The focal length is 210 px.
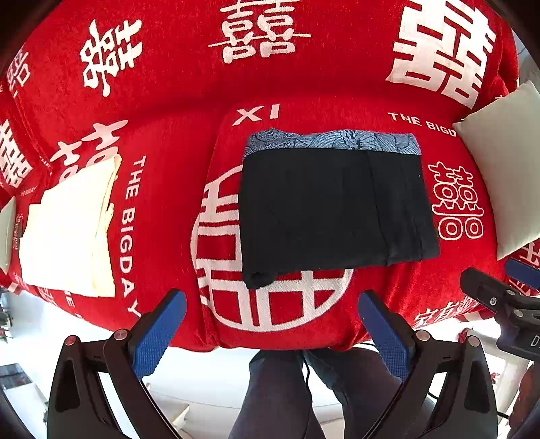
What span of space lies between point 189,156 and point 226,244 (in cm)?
20.5

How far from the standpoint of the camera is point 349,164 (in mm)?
260

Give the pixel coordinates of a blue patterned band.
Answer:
(334, 144)

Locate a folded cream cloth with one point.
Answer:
(71,230)

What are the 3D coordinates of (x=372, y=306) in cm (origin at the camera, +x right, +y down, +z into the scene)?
(5.1, 3.9, 9.2)

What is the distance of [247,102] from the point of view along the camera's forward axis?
0.405m

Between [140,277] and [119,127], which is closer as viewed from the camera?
[140,277]

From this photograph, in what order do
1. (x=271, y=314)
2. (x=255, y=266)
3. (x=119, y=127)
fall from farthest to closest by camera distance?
1. (x=119, y=127)
2. (x=271, y=314)
3. (x=255, y=266)

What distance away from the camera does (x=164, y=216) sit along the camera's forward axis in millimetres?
348

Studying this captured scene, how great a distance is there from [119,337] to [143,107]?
20.27 inches

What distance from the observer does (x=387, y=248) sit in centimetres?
23.4

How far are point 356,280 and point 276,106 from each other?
37.5 cm

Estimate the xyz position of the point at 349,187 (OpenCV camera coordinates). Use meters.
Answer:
(0.102, -0.055, 0.256)

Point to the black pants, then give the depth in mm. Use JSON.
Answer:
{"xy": [334, 213], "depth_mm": 250}

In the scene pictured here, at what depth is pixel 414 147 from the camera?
0.246m

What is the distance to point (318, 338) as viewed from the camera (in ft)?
1.005

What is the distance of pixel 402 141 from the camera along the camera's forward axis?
9.82 inches

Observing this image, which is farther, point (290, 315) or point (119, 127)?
point (119, 127)

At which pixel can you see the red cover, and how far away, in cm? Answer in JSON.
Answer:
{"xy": [169, 135], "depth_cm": 39.5}

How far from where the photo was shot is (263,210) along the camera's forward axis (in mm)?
255

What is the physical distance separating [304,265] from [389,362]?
0.171 metres
